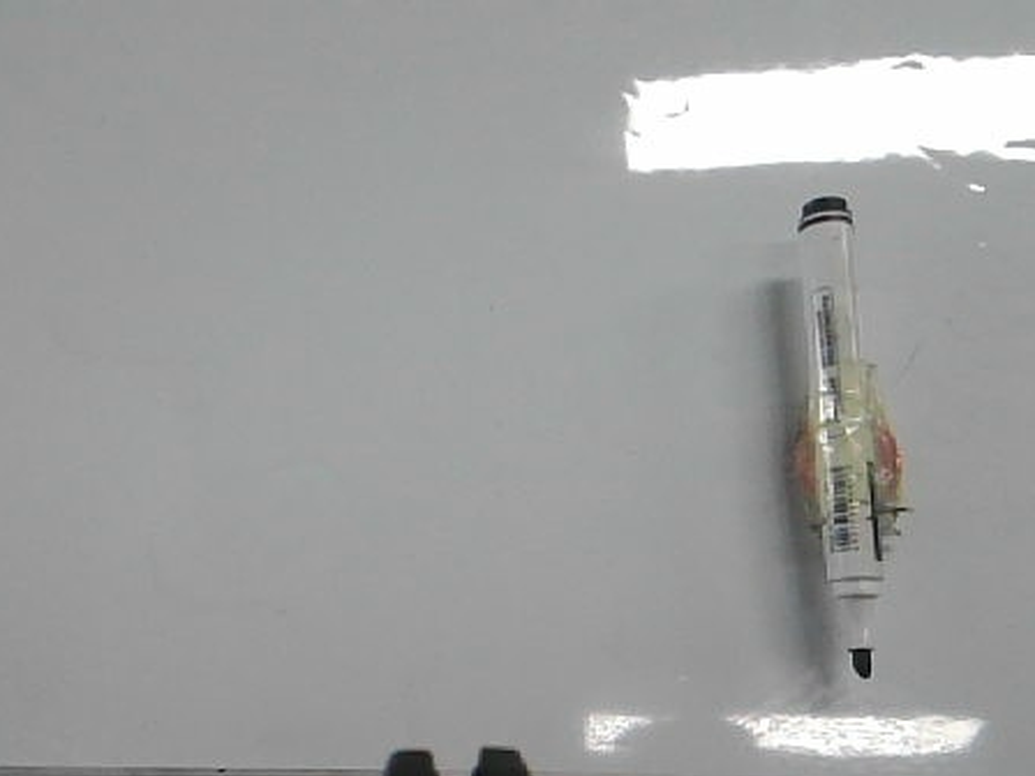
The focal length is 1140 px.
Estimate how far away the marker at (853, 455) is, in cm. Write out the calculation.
Actual size: about 13.6 cm
Edge pixels: (840, 196), (865, 678)
Size in the image = sqrt((865 - 840)^2 + (678 - 196)^2) = 483 px
Distance = focal length * actual size / size in the image = 1140 * 13.6 / 483 = 32.1 cm
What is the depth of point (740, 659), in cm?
32.4
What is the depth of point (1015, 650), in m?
0.32
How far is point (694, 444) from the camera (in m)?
0.34
